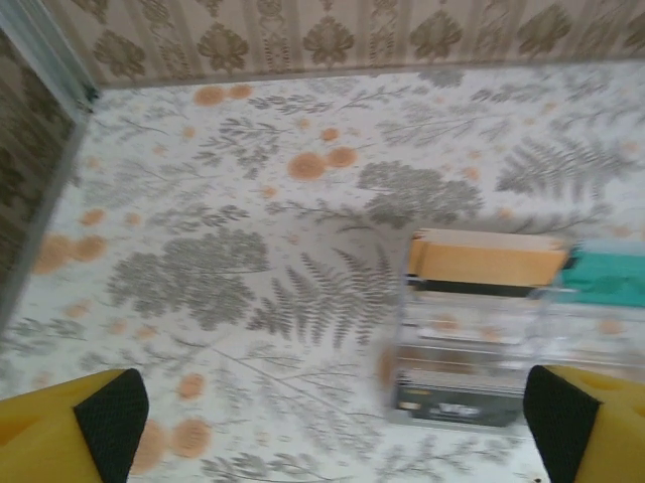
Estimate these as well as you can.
nearer item, the spot at pixel (617, 461) vs the spot at pixel (418, 406)	spot at pixel (617, 461)
the spot at pixel (446, 82) camera depth (cm)	50.4
range to the spot at pixel (405, 102) (cm)	48.7
